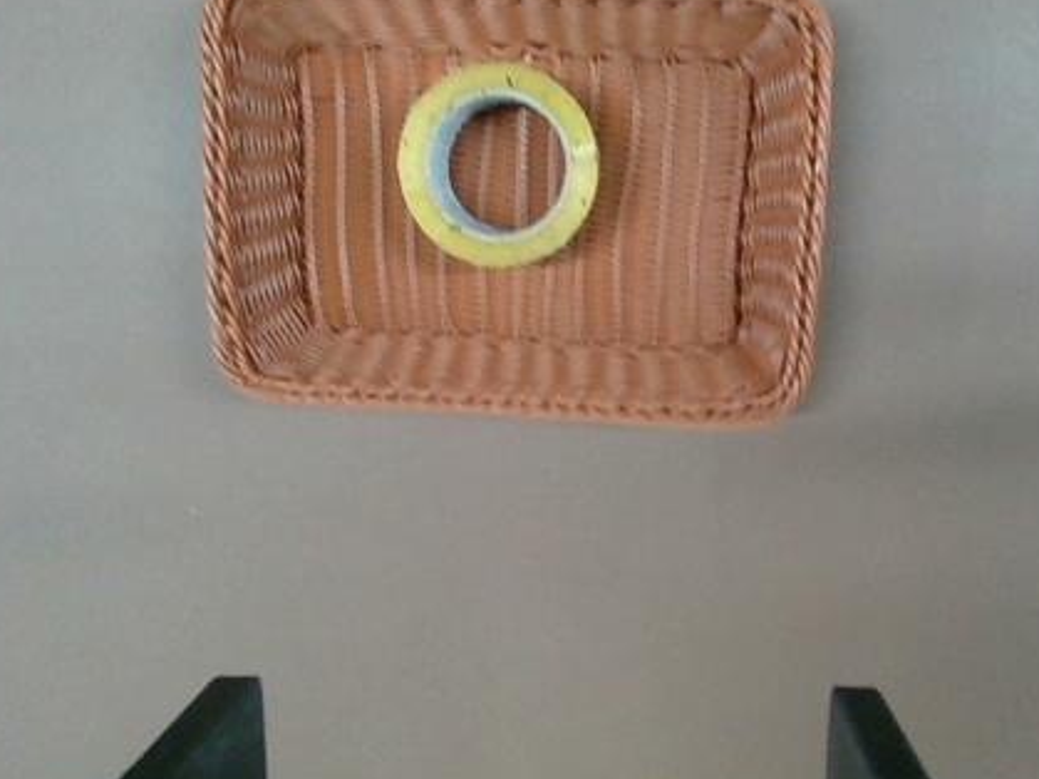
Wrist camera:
Side to side, the width of the tape is about 4.4 inches.
Looking through the camera, the brown basket is about 23.6 inches away.
